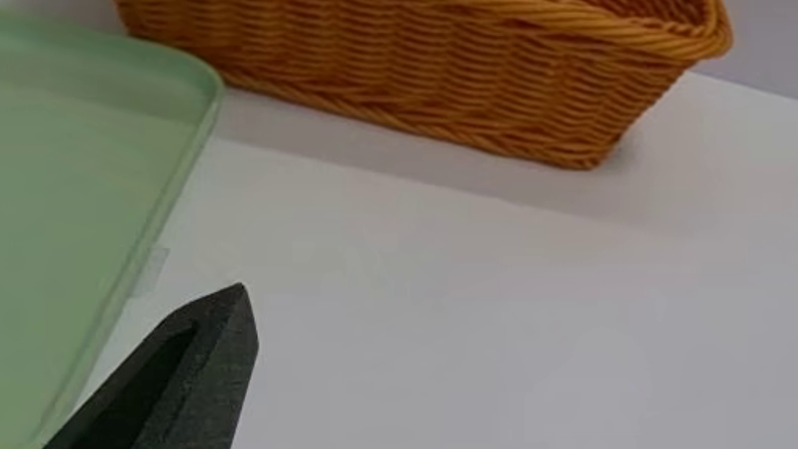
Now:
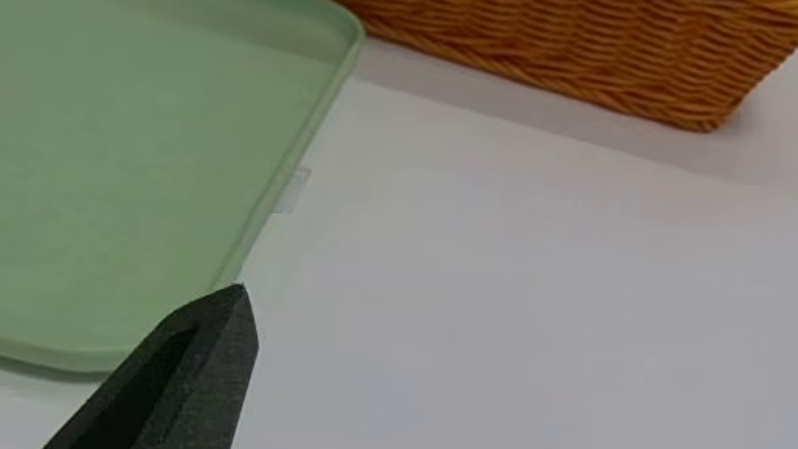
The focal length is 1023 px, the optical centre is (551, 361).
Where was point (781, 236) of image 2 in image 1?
[666, 279]
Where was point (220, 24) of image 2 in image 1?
[68, 85]
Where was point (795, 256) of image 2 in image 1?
[680, 300]
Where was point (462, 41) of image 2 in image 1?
[330, 89]
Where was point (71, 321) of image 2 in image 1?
out of view
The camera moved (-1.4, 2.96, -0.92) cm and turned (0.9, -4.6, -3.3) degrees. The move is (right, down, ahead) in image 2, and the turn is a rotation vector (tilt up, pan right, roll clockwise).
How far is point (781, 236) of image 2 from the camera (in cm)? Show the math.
In image 1: (666, 279)
Lens distortion: small
Corrected for the turn = (666, 279) rotated by (-0.9, 4.6, 3.3) degrees = (754, 303)
Shift in y = 303 - 236 = 67 px
Pixels from centre = 303 - 361 = -58 px
Depth = (focal length · move down - pixels from centre · move ahead) / shift = (1023 · 2.96 - (-58) · (-0.92)) / 67 = (3028.08 - 53.36) / 67 = 2974.72 / 67 = 44.4 cm
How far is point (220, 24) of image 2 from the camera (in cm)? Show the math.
In image 1: (68, 85)
Lens distortion: small
Corrected for the turn = (68, 85) rotated by (-0.9, 4.6, 3.3) degrees = (182, 87)
Shift in y = 87 - 24 = 63 px
Pixels from centre = 87 - 361 = -274 px
Depth = (focal length · move down - pixels from centre · move ahead) / shift = (1023 · 2.96 - (-274) · (-0.92)) / 63 = (3028.08 - 252.08) / 63 = 2776 / 63 = 44.1 cm
